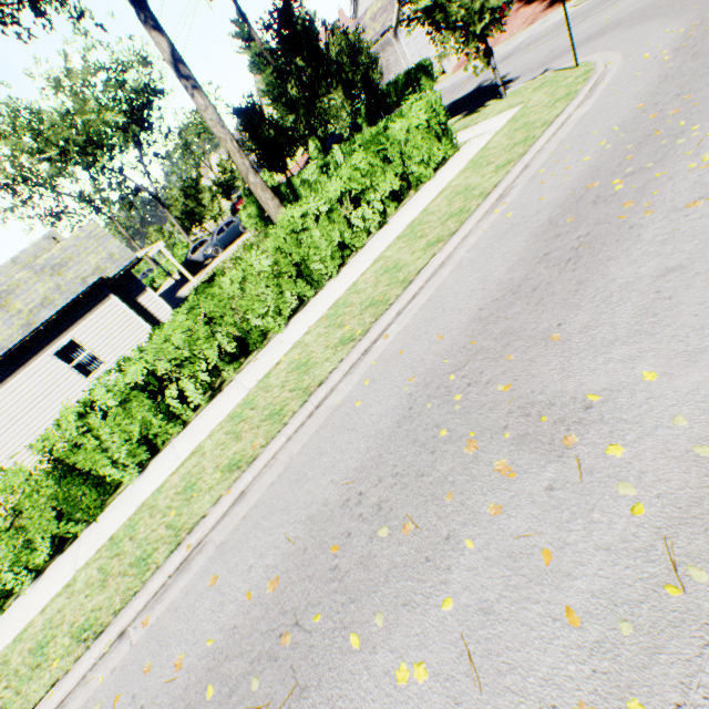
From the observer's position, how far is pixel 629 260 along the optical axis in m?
3.93

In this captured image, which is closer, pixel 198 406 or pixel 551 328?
pixel 551 328

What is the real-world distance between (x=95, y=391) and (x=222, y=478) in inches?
155

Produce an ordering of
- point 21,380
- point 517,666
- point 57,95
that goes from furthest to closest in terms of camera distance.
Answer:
point 57,95
point 21,380
point 517,666

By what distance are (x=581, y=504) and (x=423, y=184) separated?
956cm

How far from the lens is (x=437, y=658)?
95.4 inches

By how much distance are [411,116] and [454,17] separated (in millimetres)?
3694

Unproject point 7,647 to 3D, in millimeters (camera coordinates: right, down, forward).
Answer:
(-5304, 4475, 5414)

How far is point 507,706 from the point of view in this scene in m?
2.08

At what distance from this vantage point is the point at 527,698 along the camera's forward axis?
2.06 m

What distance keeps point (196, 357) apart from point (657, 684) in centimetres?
759

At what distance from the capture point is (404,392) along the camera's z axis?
452 centimetres

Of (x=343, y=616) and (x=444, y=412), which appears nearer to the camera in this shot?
(x=343, y=616)

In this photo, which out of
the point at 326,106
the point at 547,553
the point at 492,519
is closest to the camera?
the point at 547,553

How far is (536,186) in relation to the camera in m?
6.40

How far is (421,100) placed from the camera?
33.2 ft

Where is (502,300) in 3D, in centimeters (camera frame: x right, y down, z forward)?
(196, -71, 470)

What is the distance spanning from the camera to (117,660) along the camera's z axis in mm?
4098

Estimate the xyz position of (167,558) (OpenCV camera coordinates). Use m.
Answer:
(-2.48, 2.71, 4.70)

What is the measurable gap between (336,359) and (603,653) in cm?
453

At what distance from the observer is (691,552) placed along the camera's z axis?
2094 mm

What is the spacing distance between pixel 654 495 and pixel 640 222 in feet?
11.3

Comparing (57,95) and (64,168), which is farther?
(57,95)
